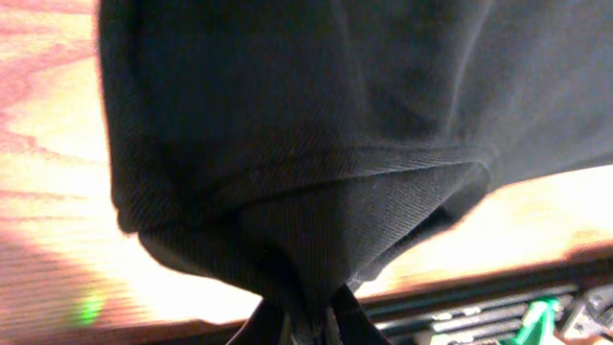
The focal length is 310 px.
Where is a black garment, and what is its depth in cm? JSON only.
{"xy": [322, 121], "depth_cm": 16.0}
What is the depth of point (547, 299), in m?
0.253
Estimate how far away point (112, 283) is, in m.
0.191
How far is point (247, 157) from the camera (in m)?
0.158
